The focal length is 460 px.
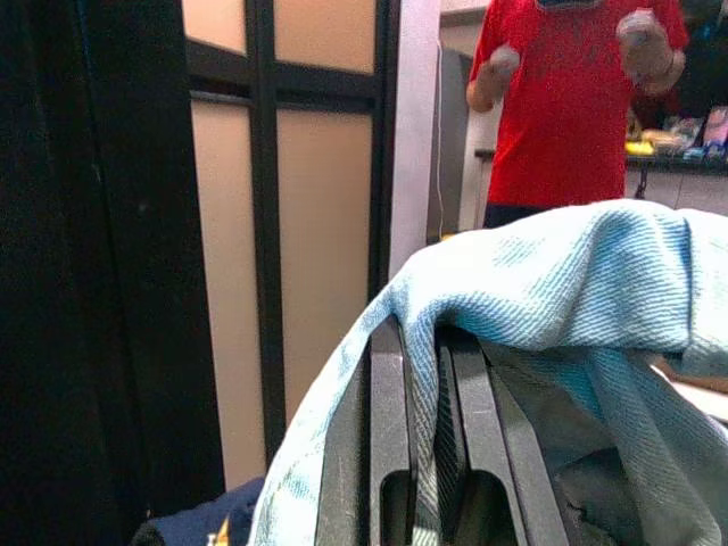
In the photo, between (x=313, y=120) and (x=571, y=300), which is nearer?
(x=571, y=300)

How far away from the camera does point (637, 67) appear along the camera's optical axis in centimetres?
102.4

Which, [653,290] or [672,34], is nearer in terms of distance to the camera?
[653,290]

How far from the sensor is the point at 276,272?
93.1cm

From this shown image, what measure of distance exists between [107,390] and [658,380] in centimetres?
43.3

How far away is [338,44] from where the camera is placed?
0.954m

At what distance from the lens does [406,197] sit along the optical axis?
1.223 meters

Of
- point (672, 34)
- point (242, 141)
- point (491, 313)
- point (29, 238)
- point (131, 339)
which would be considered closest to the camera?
point (491, 313)

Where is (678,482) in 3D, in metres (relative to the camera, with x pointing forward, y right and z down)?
(0.094, 0.064, 0.044)

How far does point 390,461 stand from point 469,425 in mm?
14

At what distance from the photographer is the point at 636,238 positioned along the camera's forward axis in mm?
88

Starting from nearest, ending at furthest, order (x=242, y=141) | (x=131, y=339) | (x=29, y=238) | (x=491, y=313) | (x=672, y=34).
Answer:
(x=491, y=313) < (x=29, y=238) < (x=131, y=339) < (x=242, y=141) < (x=672, y=34)

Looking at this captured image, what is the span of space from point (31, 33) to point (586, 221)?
38.3 centimetres

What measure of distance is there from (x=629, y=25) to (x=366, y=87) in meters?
0.565

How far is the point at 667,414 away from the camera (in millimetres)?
96

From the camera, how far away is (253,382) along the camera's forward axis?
3.153 feet

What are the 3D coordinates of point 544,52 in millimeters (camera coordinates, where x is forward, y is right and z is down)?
(1103, 431, -513)

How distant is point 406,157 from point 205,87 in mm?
572

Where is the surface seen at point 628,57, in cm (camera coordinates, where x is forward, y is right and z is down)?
(100.3, 57.5, -45.7)

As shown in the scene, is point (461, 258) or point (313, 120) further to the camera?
point (313, 120)

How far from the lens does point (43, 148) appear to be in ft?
1.099

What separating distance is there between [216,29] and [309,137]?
26.4 cm

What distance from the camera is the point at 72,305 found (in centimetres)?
37.1
